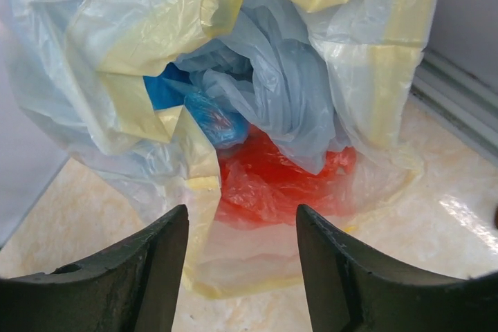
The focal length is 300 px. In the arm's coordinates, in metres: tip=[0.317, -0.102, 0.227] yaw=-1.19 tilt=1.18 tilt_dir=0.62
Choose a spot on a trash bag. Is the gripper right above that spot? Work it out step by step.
Trash bag: pixel (311, 75)
Spot straight below the gripper: (339, 228)
Offset right in the image: about 0.027 m (as if seen from straight overhead; perspective puts the point's pixel left of the landing spot)
Offset up in the image: about 0.087 m
Image right, in the arm's axes = (cos(yaw), sin(yaw)) = (cos(-1.19), sin(-1.19)) = (0.372, -0.928)
Image up, in the arm's axes = (-sin(yaw), cos(yaw)) = (0.928, 0.372)
Move = offset right * image right + offset up * image up = 0.027 * (0.372, -0.928) + 0.087 * (0.928, 0.372) = (0.091, 0.007) m
New position = tip + move = (0.317, -0.102) + (0.091, 0.007) = (0.408, -0.095) m
Length of the move = sqrt(0.091^2 + 0.007^2) = 0.091 m
Lined up (within 0.02 m)? 0.091 >= 0.02, so no
